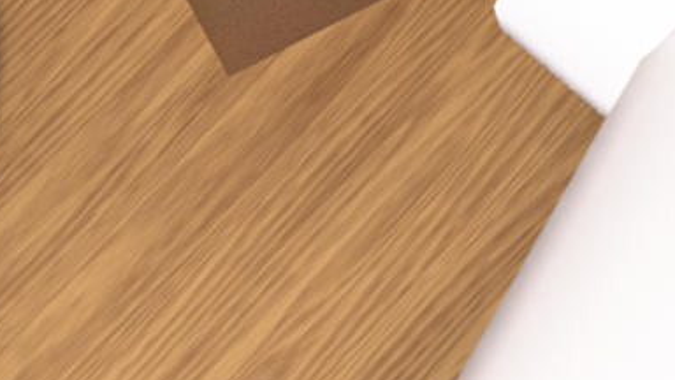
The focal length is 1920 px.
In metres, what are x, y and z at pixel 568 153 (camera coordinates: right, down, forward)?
(0.107, -0.016, 0.907)

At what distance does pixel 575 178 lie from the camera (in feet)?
0.99

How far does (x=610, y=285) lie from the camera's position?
0.26 metres

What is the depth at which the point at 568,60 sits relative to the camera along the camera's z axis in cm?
33.7

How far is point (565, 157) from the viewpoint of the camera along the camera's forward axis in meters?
0.91

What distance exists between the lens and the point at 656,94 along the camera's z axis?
11.52 inches

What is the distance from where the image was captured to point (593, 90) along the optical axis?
33.8 centimetres

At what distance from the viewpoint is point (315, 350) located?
880 millimetres

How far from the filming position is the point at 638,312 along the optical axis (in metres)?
0.25

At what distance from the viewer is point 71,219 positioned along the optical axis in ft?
2.93
